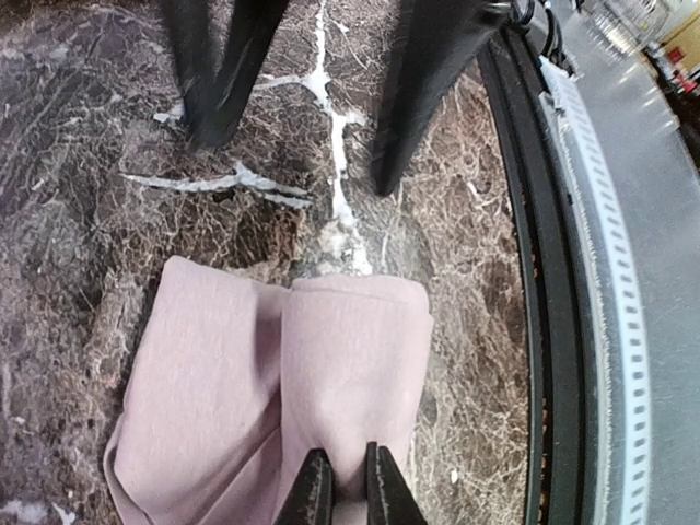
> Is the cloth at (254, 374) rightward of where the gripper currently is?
No
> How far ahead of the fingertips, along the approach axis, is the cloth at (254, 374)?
Approximately 2.1 cm
